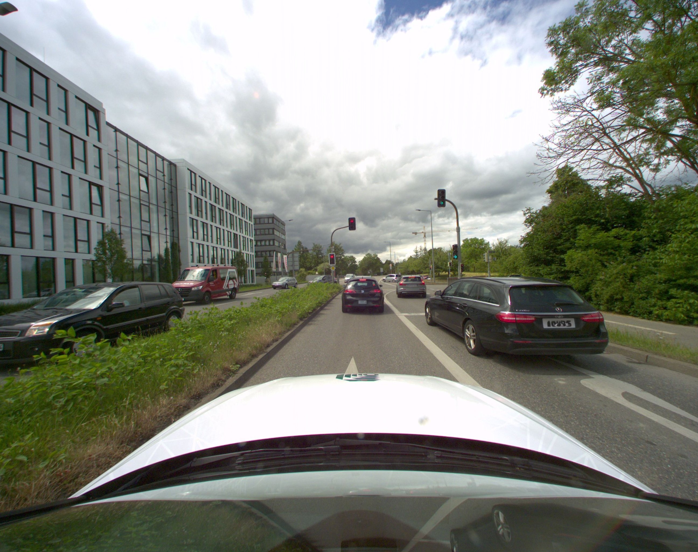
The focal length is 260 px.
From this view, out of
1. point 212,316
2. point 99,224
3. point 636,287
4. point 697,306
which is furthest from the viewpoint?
point 99,224

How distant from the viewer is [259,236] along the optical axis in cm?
7950

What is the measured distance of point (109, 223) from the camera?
82.5 ft

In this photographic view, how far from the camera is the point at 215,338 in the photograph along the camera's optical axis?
16.6 ft

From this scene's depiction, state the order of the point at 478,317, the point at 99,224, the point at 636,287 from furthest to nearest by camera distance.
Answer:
1. the point at 99,224
2. the point at 636,287
3. the point at 478,317

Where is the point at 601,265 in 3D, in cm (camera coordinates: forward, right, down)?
(1083, 1026, -35)

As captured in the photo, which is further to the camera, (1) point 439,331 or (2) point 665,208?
(2) point 665,208

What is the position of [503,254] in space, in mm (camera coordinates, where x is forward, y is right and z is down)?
(52894, 30371, -3899)

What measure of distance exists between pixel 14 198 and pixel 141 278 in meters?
13.3

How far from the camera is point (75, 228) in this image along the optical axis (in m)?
22.1

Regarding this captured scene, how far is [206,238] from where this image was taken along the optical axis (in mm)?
42252

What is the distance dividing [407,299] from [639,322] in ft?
31.1

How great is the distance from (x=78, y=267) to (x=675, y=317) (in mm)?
36399

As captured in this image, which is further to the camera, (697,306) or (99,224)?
(99,224)

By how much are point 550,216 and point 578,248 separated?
3374 mm

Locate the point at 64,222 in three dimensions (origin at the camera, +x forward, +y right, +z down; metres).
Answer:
(21.44, -23.75, -4.22)

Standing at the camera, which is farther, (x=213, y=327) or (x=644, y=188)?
(x=644, y=188)

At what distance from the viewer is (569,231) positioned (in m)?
13.2

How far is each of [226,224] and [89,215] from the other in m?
26.1

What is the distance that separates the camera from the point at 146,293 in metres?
7.24

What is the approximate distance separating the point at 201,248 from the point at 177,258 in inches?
197

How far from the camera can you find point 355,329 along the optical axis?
293 inches

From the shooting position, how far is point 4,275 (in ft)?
67.3
